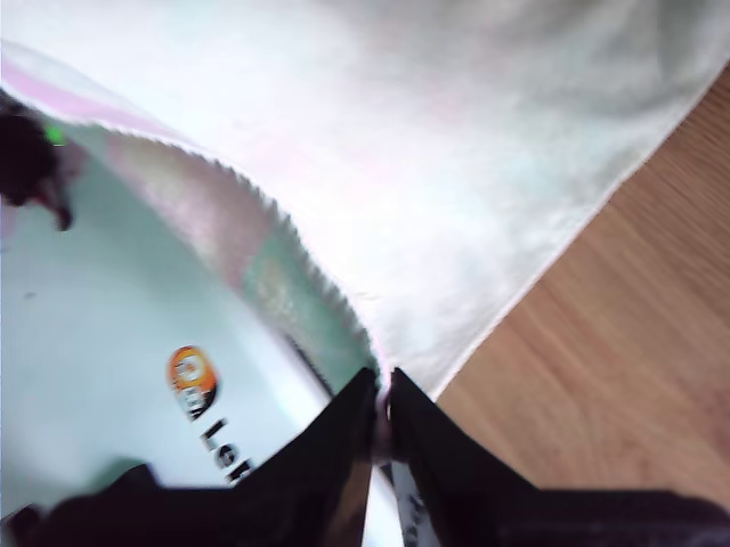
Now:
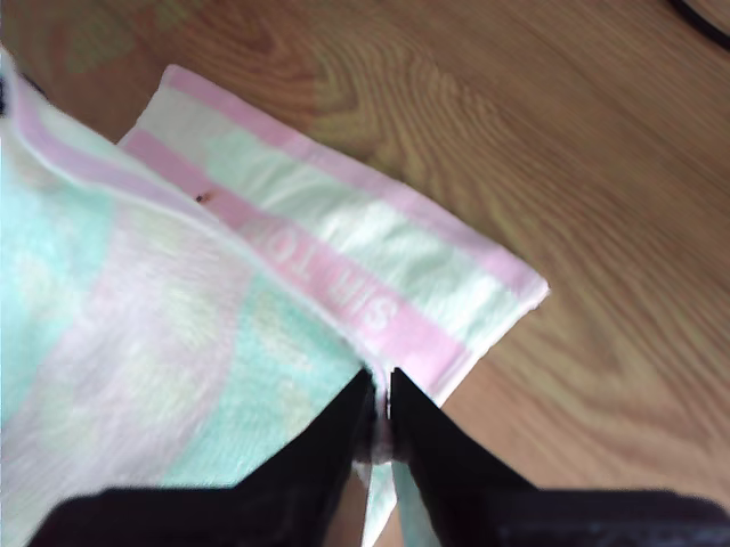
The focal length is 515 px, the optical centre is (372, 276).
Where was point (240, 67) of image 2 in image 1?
out of view
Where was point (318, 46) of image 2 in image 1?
out of view
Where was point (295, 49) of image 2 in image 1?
out of view
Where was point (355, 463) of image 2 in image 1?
on the gripper
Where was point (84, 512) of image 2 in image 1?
on the gripper
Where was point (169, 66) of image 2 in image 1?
out of view
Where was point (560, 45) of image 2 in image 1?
out of view
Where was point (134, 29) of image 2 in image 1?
out of view
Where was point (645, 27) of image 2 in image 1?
out of view
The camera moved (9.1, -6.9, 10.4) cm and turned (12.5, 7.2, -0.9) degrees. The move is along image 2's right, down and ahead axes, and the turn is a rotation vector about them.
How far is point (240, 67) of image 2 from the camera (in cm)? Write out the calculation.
Same point in image 1: out of view, so can't triangulate
Estimated depth ≈ 27.4 cm
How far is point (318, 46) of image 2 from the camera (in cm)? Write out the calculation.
Same point in image 1: out of view, so can't triangulate
Estimated depth ≈ 26.7 cm
